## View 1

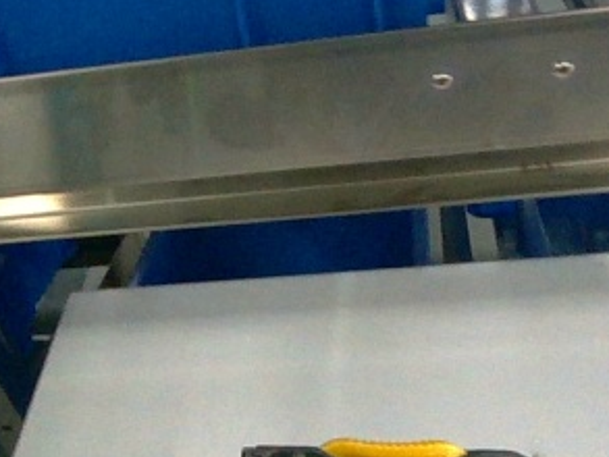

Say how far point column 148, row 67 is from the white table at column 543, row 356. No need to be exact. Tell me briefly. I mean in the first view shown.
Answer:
About 10 in apart.
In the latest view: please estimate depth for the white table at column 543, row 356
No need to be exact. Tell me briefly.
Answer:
It's 18 in away.
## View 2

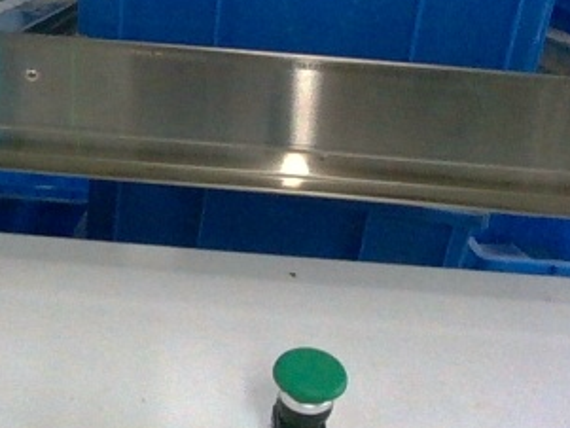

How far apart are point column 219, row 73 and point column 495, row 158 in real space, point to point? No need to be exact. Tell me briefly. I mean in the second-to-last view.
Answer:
Close to 6 in.
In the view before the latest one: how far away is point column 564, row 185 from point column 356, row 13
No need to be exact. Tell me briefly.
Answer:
Approximately 6 in.
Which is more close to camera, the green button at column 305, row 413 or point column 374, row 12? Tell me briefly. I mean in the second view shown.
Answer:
The green button at column 305, row 413 is nearer the lens.
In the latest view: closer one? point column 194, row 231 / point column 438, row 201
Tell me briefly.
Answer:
That would be point column 438, row 201.
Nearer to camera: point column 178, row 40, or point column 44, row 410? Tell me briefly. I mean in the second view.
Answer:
Point column 44, row 410 sits closer.
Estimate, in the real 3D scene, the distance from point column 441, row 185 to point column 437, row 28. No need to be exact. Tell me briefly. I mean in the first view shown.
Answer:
About 3 in apart.
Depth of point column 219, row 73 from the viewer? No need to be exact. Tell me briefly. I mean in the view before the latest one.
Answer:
About 17 in.
